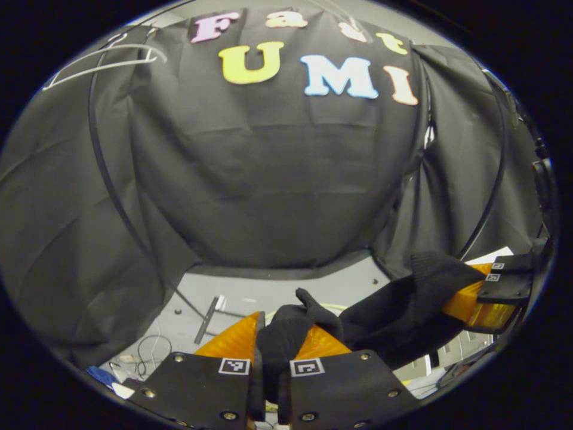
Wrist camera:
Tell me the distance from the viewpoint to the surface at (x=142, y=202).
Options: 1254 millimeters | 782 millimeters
782 millimeters
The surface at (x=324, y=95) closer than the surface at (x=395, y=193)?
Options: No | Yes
Yes
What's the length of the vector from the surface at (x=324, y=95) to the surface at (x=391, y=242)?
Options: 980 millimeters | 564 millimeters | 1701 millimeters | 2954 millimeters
980 millimeters
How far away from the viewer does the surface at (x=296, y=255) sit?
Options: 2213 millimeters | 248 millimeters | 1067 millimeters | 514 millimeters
1067 millimeters
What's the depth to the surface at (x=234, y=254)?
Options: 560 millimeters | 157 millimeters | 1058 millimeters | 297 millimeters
1058 millimeters
